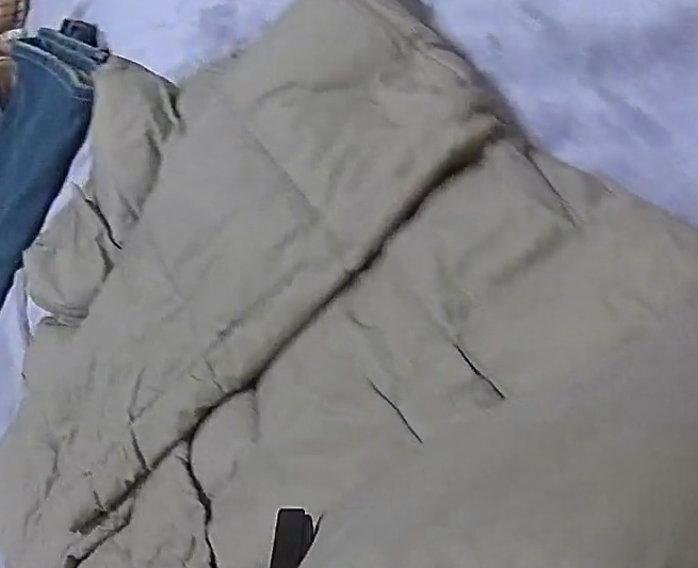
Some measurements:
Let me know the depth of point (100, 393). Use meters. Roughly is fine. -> ~0.44 meters
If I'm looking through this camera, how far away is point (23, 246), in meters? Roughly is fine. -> ~0.70 meters
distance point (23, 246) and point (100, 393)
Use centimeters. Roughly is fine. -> ~36 centimeters
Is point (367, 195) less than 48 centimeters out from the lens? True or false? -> true
